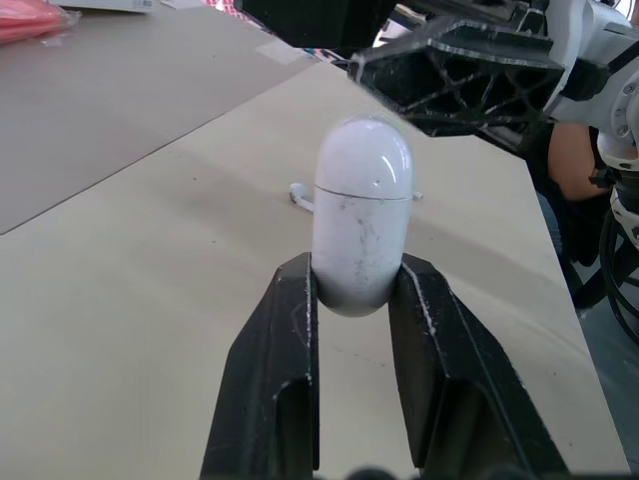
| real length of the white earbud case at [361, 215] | 4.3 cm |
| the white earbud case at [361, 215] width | 2.0 cm |
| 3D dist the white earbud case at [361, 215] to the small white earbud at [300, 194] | 24.1 cm |
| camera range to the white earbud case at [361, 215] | 7.9 cm |
